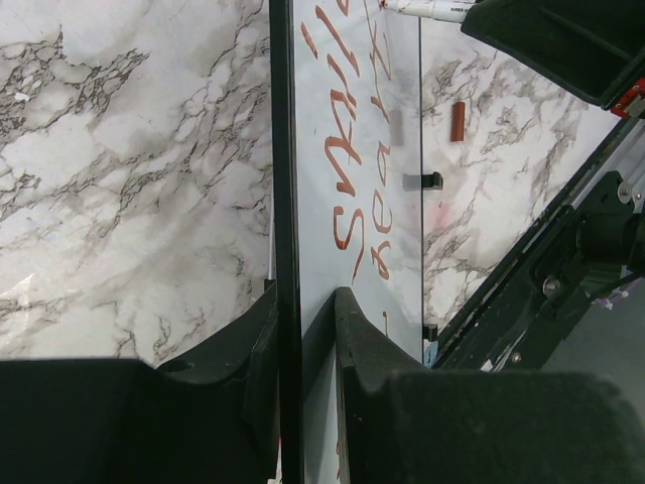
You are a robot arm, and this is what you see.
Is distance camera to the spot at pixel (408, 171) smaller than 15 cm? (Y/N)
N

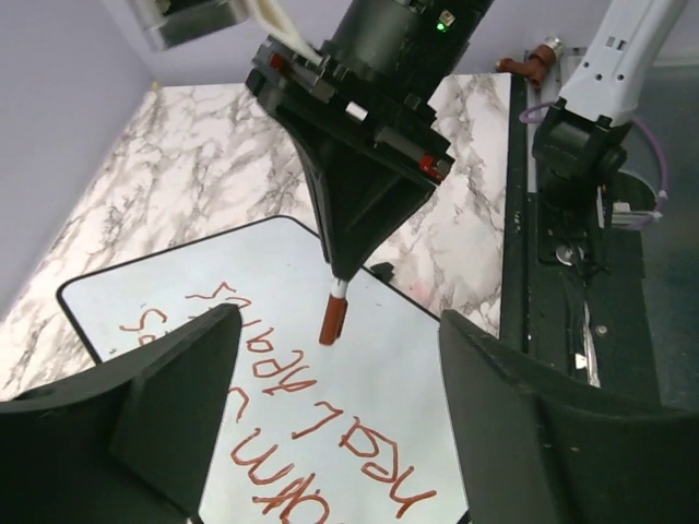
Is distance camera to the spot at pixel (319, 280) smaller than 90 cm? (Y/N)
Y

